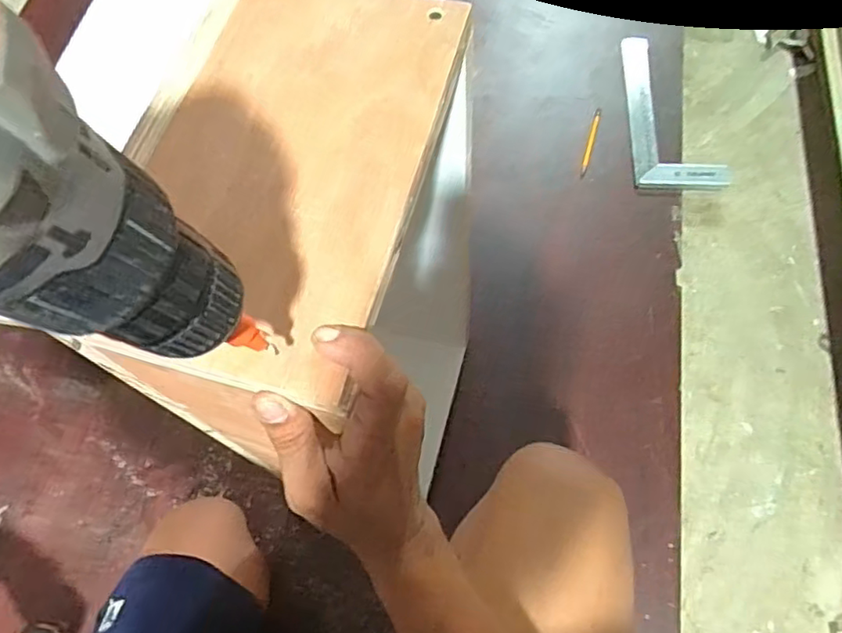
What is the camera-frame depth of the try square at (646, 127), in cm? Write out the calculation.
Edge pixels: (644, 37), (659, 189)
Actual span across the line of sight ≈ 24.3 cm
Apparent span = √((659 − 644)² + (189 − 37)²) = 153 px
Focal length ≈ 610 px
Depth = focal length × actual span ÷ apparent span = 610 × 24.3 ÷ 153 = 96.9 cm
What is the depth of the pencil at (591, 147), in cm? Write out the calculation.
Edge pixels: (599, 108), (581, 177)
Actual span across the line of sight ≈ 11.1 cm
Apparent span = √((599 − 581)² + (177 − 108)²) = 71 px
Depth = focal length × actual span ÷ apparent span = 610 × 11.1 ÷ 71 = 95.4 cm
